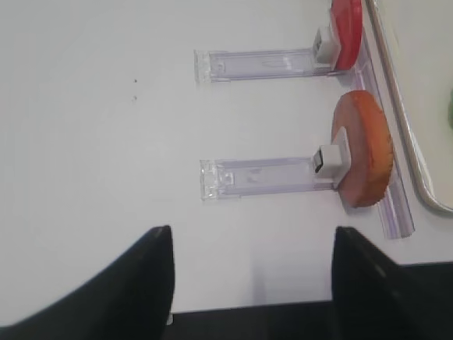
Q: How far would the fingers have to move in a straight line to touch the tomato slice near column 347, row 26, in cm?
A: 28.8
